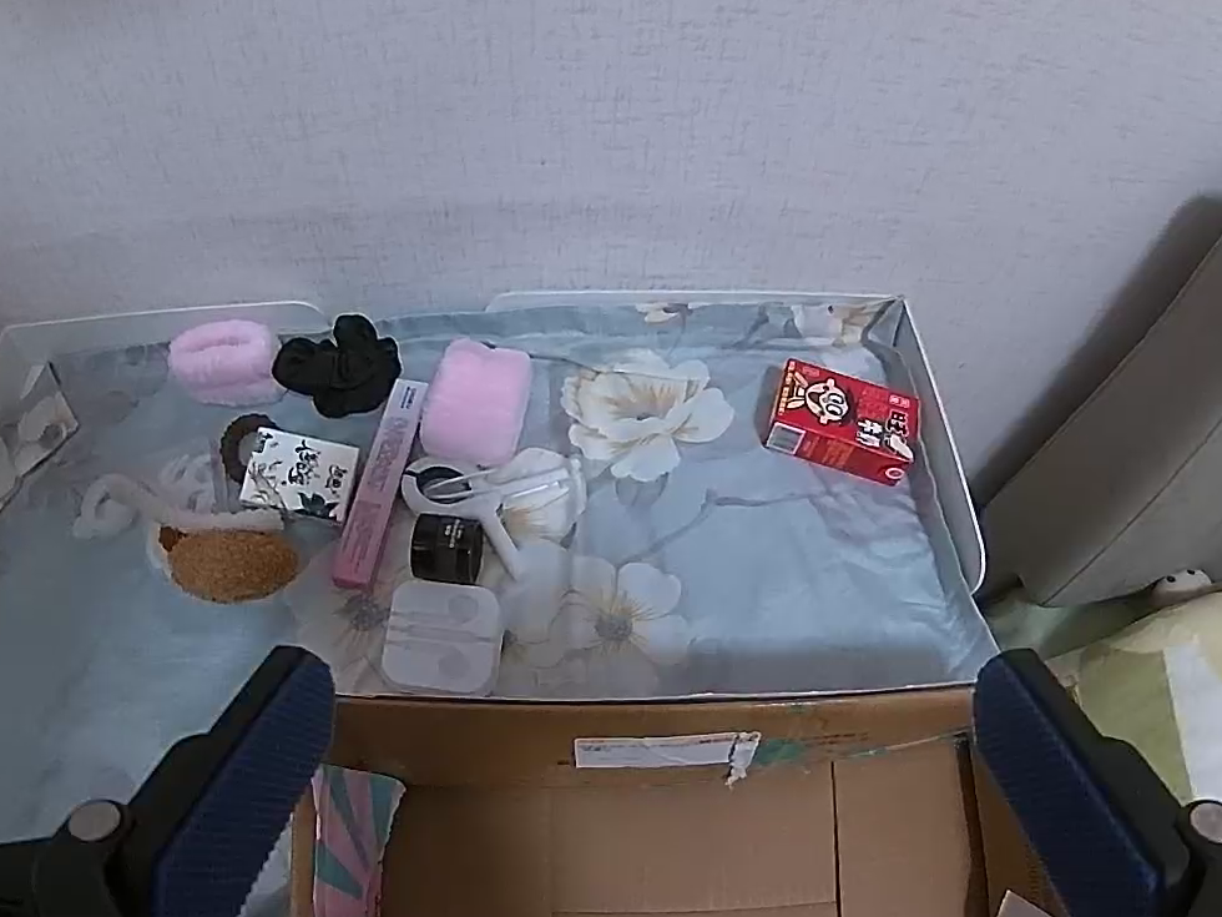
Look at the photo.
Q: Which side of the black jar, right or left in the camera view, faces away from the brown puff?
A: Right.
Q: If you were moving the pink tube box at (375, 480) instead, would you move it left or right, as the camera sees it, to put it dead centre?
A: Right.
